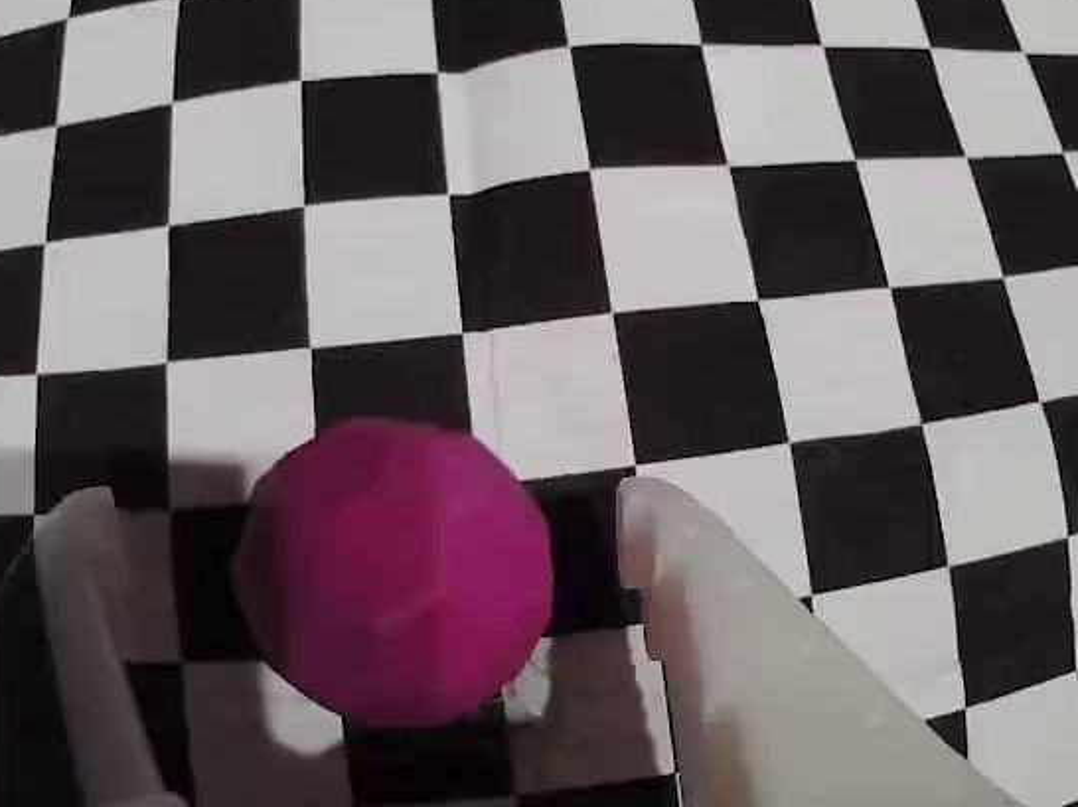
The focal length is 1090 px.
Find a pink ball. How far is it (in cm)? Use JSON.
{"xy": [395, 555], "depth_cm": 10.0}
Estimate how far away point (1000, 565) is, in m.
0.13
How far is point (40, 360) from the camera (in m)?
0.14
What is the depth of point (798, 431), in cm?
13.6
